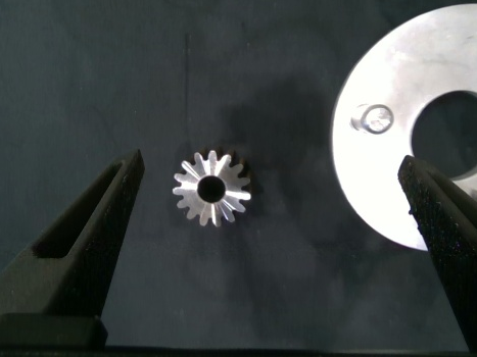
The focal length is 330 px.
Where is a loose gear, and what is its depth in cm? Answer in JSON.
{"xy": [211, 187], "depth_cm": 17.7}
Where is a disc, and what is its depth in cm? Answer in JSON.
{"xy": [378, 184], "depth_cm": 18.7}
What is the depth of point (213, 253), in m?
0.21
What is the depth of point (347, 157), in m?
0.18
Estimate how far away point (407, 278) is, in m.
0.20
